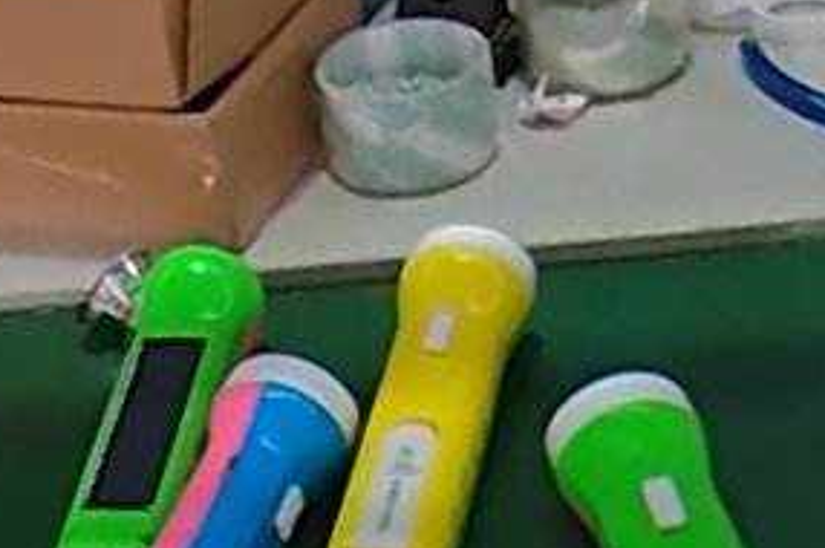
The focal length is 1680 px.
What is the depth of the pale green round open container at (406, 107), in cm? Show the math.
Edges: (319, 111), (499, 111)
Real size ≈ 8.5 cm
Size in the image = 499 − 319 = 180 px
Distance from the camera = focal length × real size / size in the image = 1680 × 8.5 / 180 = 79.3 cm
